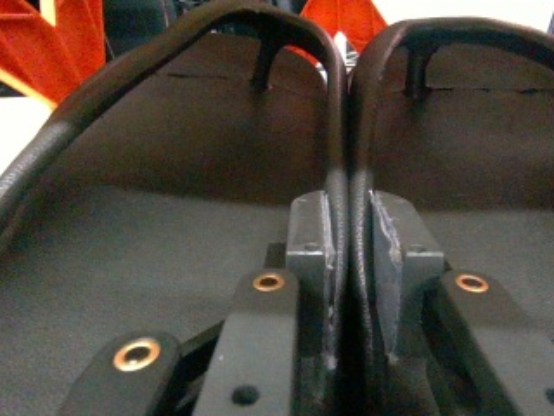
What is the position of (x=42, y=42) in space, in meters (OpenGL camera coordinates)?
(-0.088, 0.063, -0.150)

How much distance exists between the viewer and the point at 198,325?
0.109m

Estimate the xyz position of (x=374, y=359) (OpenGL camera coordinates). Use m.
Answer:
(0.022, -0.034, -0.082)

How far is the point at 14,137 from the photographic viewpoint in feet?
1.162

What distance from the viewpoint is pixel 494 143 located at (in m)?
0.167

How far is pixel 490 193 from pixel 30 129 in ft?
1.272

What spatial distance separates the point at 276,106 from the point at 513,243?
126mm

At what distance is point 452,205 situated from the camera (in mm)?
141

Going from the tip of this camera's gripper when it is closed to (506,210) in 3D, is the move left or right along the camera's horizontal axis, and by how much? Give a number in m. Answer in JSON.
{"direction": "right", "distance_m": 0.070}

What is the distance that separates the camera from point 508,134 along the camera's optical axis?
6.68 inches

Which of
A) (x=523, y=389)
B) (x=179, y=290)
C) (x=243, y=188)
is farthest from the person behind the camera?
(x=243, y=188)

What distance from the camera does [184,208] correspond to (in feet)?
0.499

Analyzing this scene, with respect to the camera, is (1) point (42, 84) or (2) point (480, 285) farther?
(1) point (42, 84)

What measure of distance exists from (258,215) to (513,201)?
0.102 meters

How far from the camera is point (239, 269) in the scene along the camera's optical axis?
0.127m

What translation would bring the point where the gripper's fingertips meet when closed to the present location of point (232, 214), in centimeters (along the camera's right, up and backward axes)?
(-3.6, 0.4, -3.8)

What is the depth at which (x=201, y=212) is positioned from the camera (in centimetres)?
15.1

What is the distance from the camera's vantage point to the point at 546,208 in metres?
0.140

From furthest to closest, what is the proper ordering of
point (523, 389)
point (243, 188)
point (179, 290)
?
1. point (243, 188)
2. point (179, 290)
3. point (523, 389)

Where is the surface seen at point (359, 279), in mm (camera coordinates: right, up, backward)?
(20, -17, -87)

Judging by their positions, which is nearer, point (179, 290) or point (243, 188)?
point (179, 290)

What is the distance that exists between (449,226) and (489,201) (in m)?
0.025

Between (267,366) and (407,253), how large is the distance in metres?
0.033

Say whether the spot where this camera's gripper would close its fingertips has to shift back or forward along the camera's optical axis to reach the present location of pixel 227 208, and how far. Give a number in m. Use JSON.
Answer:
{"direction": "forward", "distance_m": 0.041}

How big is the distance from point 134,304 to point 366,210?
0.074 meters

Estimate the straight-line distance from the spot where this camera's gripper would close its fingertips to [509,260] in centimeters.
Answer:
6.1

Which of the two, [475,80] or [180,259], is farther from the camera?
[475,80]
